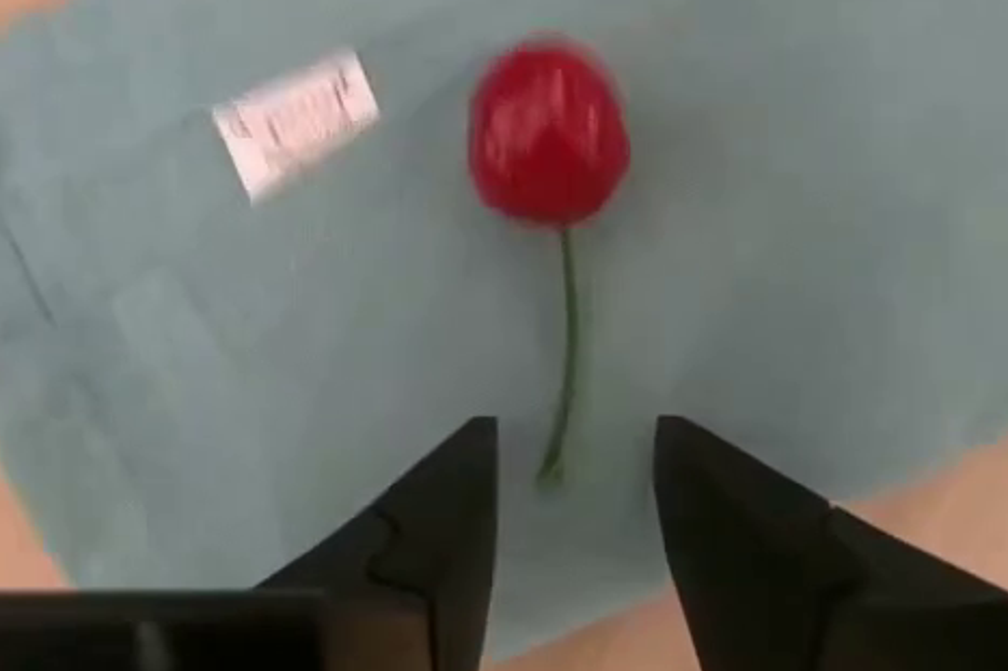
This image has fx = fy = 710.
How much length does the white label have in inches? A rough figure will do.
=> 1 in
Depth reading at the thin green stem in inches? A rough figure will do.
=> 4 in
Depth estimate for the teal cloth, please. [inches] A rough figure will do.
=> 4 in
